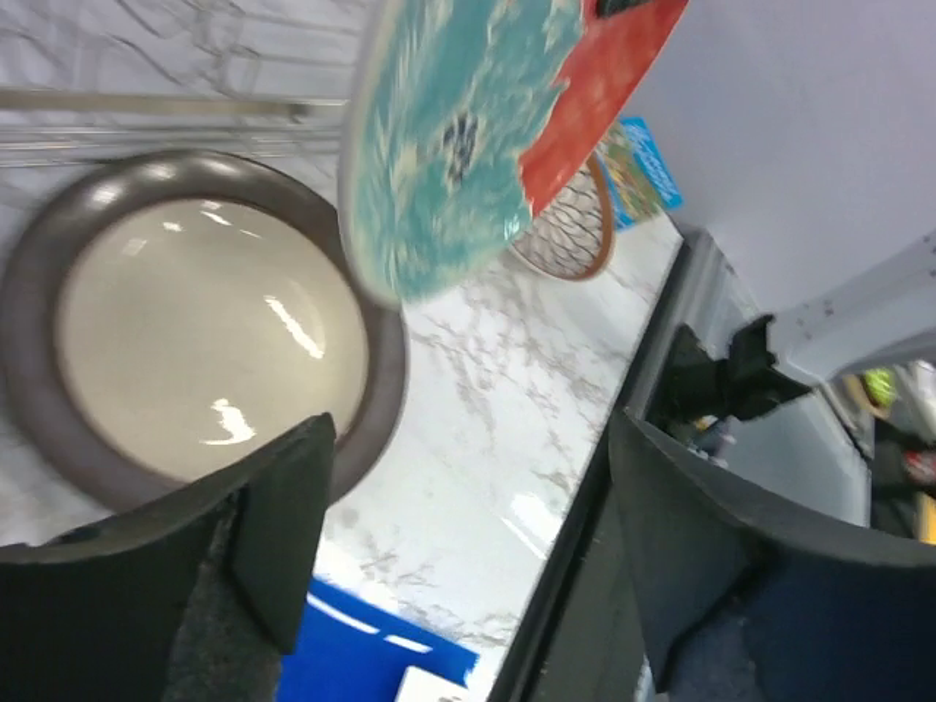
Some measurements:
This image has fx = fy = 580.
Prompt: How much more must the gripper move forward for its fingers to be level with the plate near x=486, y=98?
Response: 12.8 centimetres.

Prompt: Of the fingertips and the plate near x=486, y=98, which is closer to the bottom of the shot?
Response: The fingertips.

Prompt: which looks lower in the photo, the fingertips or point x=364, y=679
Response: Point x=364, y=679.

